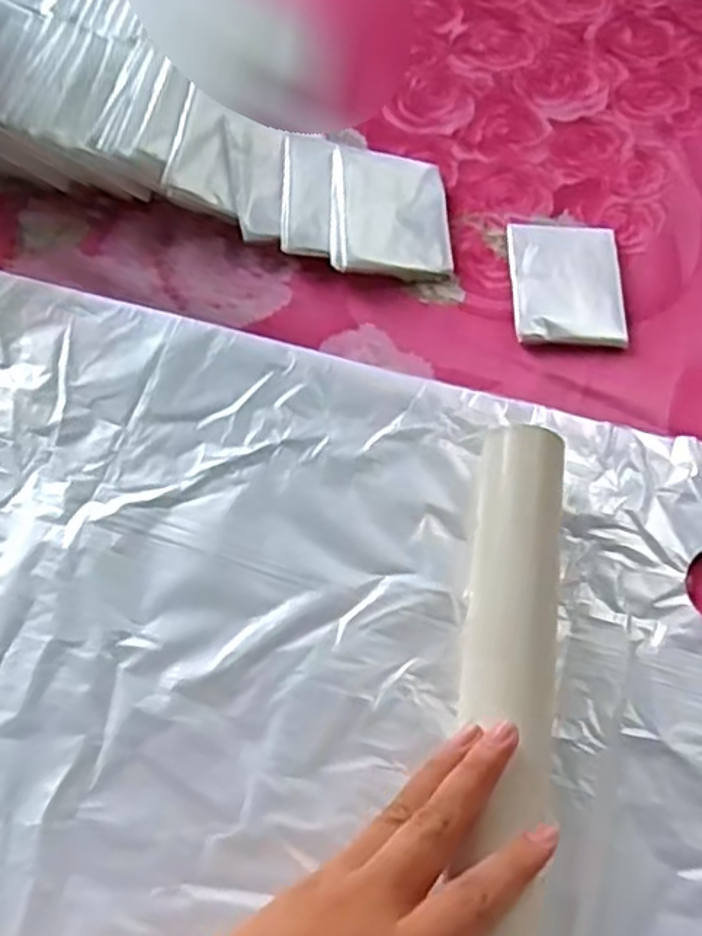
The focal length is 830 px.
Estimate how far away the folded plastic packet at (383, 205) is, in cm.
48.9
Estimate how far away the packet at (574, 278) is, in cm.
48.4
